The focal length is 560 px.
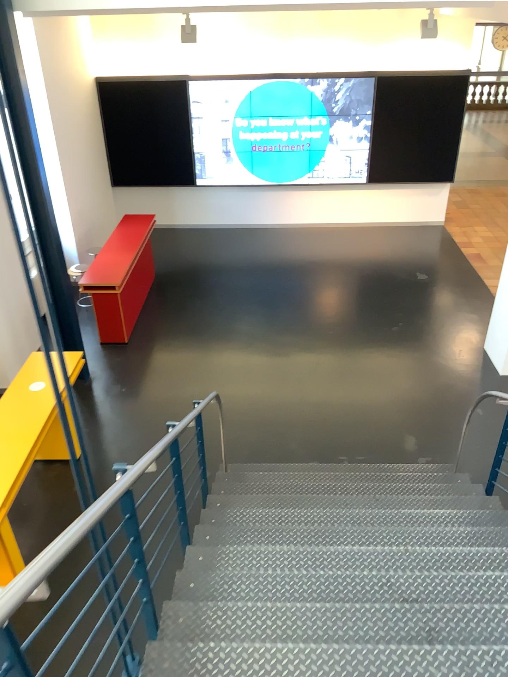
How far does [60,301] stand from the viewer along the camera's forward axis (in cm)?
157

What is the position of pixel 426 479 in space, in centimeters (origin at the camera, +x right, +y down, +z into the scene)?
(142, 121, 462)

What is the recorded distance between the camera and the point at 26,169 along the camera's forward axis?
1.40m

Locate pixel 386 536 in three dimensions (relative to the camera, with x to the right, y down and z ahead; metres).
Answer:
(0.80, 1.24, 3.39)

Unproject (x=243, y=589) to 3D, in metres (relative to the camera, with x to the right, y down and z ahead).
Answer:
(-0.05, 1.25, 2.72)

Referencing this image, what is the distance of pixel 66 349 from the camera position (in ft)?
5.28

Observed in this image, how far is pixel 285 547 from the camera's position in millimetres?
3254

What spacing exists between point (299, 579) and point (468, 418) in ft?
8.04

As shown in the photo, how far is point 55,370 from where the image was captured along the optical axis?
64.2 inches

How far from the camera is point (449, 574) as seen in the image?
9.47ft

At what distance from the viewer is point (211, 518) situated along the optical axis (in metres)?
3.74

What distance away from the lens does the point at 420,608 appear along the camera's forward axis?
2545 millimetres

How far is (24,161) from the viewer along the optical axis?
139 centimetres

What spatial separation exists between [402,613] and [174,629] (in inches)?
39.3
